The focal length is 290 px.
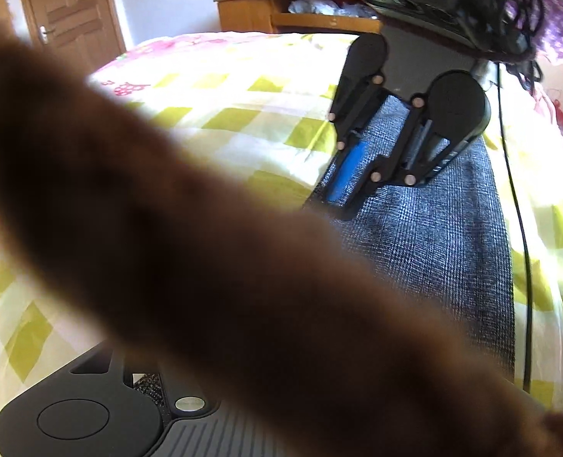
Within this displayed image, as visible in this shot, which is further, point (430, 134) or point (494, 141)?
point (494, 141)

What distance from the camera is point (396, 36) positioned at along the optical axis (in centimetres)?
15.7

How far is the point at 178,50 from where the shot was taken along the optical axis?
700 millimetres

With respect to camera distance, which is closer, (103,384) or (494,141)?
(103,384)

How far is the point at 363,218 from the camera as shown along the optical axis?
207 millimetres

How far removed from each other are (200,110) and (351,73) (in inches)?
9.22

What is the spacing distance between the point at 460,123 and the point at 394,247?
0.309 ft

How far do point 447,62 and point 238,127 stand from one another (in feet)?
0.763

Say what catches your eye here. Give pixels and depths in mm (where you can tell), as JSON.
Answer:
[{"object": "wooden cabinet", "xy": [294, 13], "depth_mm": 1122}, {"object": "black cable", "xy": [527, 261]}, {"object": "bedsheet", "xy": [235, 100], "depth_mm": 365}, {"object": "wooden door", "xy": [78, 20]}, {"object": "pants", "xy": [447, 254], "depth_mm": 178}]

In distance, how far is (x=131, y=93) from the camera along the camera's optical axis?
0.458 metres

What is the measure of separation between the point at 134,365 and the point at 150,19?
3008 mm

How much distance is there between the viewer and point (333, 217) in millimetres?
209

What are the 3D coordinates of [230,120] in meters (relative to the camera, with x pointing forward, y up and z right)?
(0.326, 0.130, -0.060)

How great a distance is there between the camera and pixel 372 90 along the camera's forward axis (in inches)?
7.34

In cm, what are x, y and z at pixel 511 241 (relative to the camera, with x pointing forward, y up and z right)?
(18.3, -0.6, 19.1)

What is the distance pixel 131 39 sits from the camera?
2.215 metres

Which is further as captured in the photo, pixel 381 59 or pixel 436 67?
pixel 381 59

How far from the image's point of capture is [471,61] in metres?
0.125
